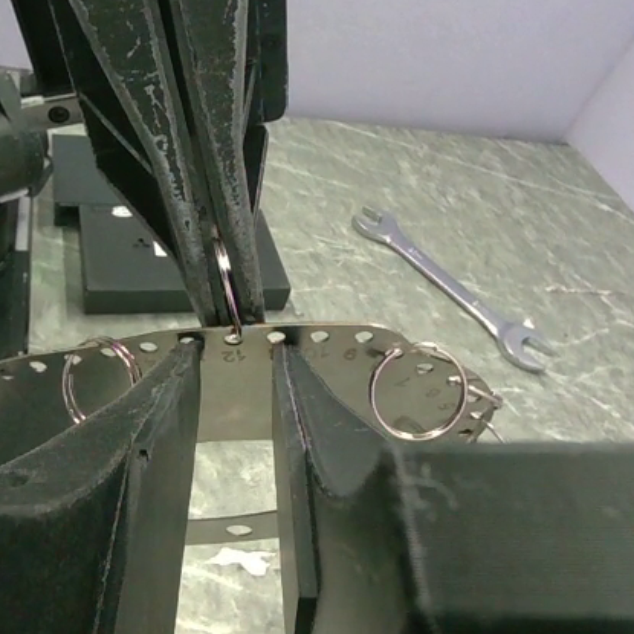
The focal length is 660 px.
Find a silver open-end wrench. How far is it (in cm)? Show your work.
Location: (373, 225)
Edge pixels: (357, 215), (527, 350)
Apparent size = √((527 - 357)² + (350 - 215)²) = 217 px
Physical size ≈ 20.2 cm
Depth = focal length · physical size / apparent size = 660 · 20.2 / 217 = 61.4 cm
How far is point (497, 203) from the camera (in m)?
0.750
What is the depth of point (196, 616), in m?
0.358
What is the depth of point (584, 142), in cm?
90.3
